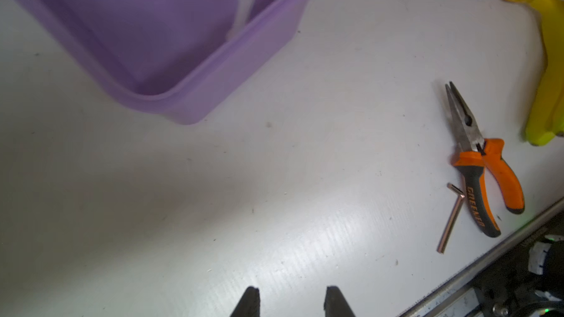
> Seen from in front of a backlit sign showing this photo, does the pliers at pixel 479,161 appear to the left or right of the tool kit at pixel 175,56?
right
> If the hex key at pixel 451,219 were shoved sideways into the tool kit at pixel 175,56, which side of the hex key at pixel 451,219 would take the hit, right or left, as the camera sees it?
left
> Poking the hex key at pixel 451,219 so it moves away from the image's vertical centre line: right or left side?
left
